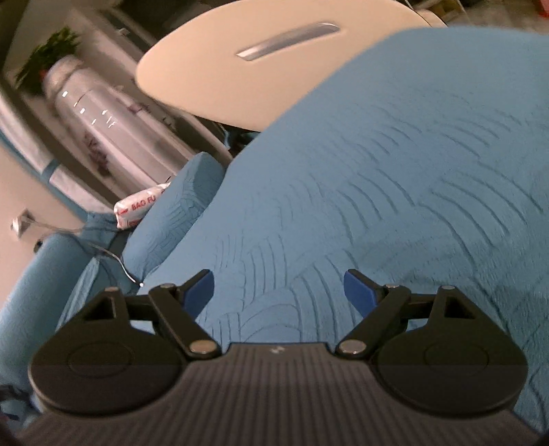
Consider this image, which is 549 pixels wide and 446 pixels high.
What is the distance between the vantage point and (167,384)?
4.5 centimetres

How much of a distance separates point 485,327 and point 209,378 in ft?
0.252

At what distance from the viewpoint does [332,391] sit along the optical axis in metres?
0.045

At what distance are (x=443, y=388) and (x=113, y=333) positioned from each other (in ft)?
0.280

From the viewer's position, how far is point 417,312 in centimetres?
8.2

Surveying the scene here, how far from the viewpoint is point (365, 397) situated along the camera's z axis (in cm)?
4.3

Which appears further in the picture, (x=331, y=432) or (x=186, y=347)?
(x=186, y=347)

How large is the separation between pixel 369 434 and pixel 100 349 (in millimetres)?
66

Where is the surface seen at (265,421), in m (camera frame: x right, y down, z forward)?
(-0.003, 0.037, 0.038)

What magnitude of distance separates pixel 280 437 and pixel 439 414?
0.106 feet

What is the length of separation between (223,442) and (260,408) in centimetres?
1.1

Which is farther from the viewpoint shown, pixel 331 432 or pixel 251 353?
pixel 251 353

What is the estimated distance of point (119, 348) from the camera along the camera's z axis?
0.052 meters

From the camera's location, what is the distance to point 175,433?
33mm

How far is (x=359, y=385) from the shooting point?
0.046 metres

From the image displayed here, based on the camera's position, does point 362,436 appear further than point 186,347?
No

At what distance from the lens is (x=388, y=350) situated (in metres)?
0.056

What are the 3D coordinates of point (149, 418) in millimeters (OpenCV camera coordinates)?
(-26, 38, 35)

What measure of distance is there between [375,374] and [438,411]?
0.060 ft

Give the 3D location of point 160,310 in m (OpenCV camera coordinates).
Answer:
(-0.040, 0.028, 0.074)

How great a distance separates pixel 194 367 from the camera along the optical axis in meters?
0.051
